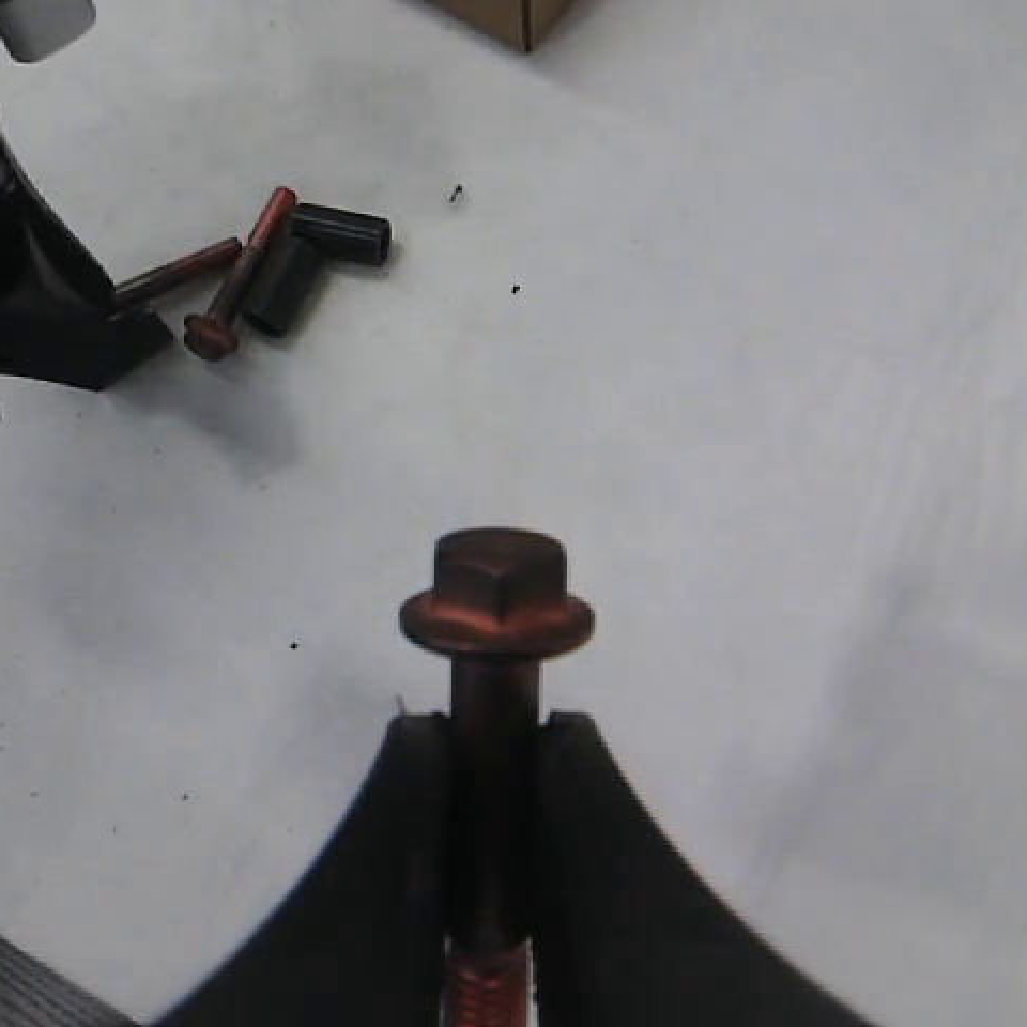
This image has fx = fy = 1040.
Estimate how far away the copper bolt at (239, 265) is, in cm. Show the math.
Actual span ≈ 6.1 cm
Opposite edges: (201, 358), (263, 208)
Span in the image = √((263 - 201)² + (358 - 208)²) = 162 px
Depth = focal length · actual span / span in the image = 1040 · 6.1 / 162 = 39.2 cm
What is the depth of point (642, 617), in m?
0.343
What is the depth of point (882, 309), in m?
0.376
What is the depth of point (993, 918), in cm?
30.7
